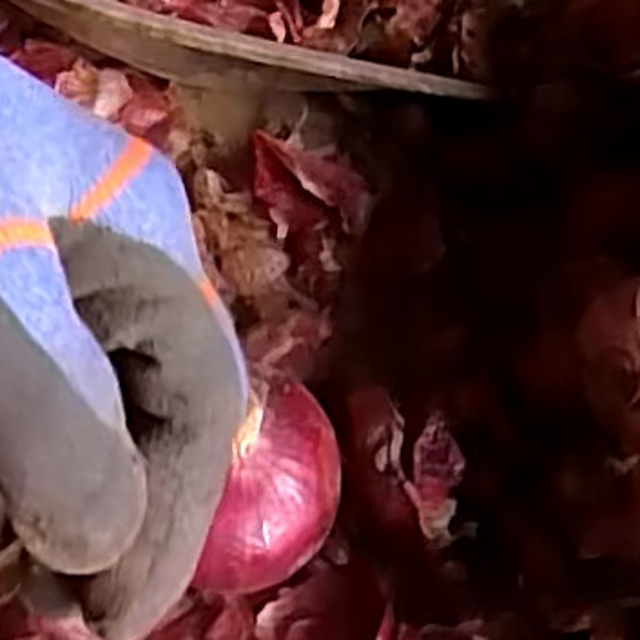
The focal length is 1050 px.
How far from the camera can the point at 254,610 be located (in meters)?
0.506

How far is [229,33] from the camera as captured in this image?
0.581 metres

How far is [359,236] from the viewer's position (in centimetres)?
62.1

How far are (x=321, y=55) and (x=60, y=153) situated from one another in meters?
0.425

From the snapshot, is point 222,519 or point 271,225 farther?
point 271,225

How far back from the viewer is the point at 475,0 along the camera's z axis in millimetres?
649

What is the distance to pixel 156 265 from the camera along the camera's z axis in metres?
0.192

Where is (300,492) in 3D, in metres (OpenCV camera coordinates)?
(-0.009, 0.077, 0.487)

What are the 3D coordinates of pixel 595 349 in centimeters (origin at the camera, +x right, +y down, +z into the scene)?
(11.9, 1.2, 45.9)

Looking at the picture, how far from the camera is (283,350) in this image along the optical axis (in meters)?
0.567

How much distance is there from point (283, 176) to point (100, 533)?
1.477 ft

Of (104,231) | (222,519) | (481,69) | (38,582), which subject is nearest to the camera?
(104,231)

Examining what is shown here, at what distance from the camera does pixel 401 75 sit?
591 mm

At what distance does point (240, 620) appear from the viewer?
0.499 m

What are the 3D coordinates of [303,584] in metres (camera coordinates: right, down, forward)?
(-0.008, 0.126, 0.519)

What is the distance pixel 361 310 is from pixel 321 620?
0.567 ft

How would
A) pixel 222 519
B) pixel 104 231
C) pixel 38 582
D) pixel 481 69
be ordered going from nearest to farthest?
pixel 104 231, pixel 38 582, pixel 222 519, pixel 481 69

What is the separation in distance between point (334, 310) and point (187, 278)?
406 millimetres

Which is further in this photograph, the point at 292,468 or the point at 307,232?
the point at 307,232

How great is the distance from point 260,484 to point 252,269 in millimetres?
173

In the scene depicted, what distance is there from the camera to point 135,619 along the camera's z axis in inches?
8.20

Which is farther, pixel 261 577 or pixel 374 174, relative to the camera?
pixel 374 174

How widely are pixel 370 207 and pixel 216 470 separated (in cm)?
43.5
